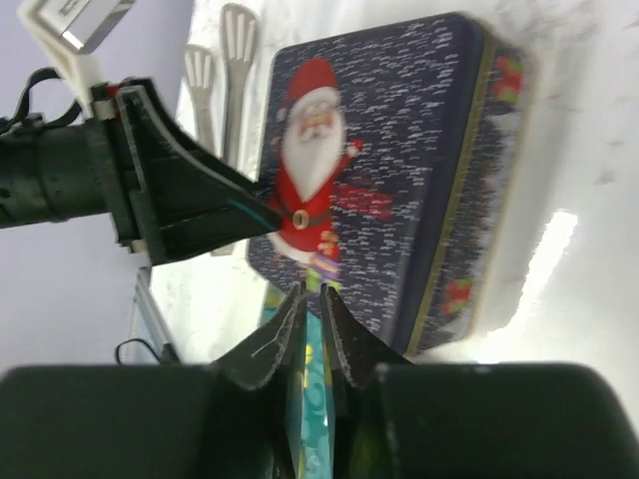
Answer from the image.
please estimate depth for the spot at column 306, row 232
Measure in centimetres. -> 24.9
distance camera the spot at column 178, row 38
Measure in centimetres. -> 63.6
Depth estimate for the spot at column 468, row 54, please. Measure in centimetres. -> 16.6
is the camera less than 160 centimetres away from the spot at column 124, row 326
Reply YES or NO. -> YES
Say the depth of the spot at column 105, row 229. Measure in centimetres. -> 71.8
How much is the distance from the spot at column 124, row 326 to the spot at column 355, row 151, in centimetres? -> 79.5
